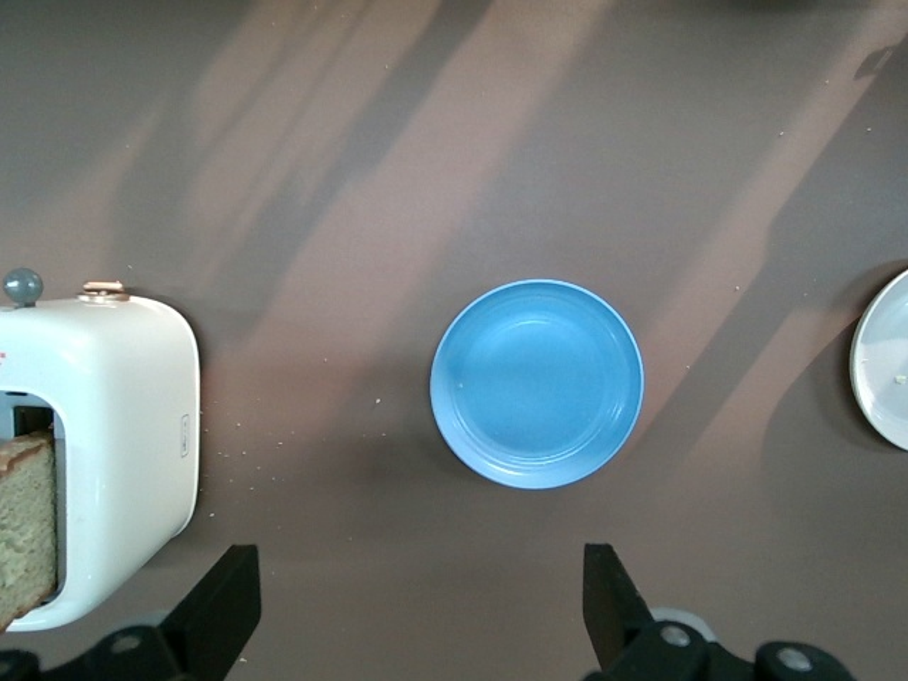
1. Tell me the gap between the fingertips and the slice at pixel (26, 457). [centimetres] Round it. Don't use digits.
thirty-two centimetres
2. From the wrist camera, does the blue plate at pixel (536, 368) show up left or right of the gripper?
right
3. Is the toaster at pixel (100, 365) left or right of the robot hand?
left
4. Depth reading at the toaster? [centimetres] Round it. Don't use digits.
thirty-six centimetres
